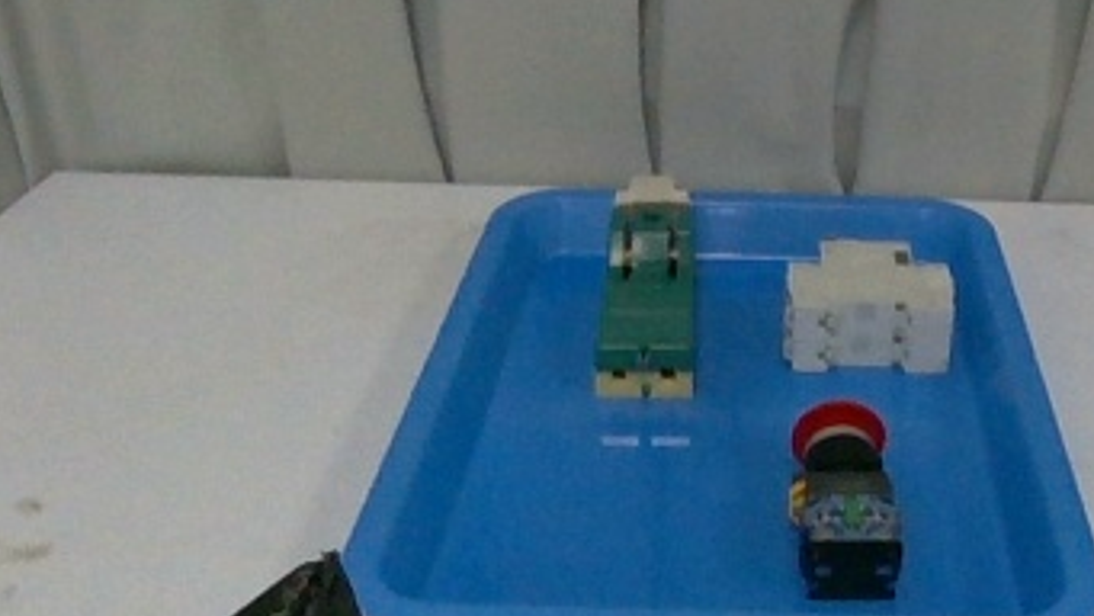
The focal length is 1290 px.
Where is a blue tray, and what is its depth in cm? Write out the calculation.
Position in the image: (550, 540)
Edges: (405, 413), (1057, 430)
Span in the image = √((1057 − 405)² + (430 − 413)²) = 652 px
True span ≈ 25.9 cm
Distance from the camera = focal length × true span ÷ span in the image = 1290 × 25.9 ÷ 652 = 51.2 cm
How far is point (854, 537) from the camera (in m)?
0.452
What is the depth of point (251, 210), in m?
0.728
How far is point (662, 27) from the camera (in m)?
0.690
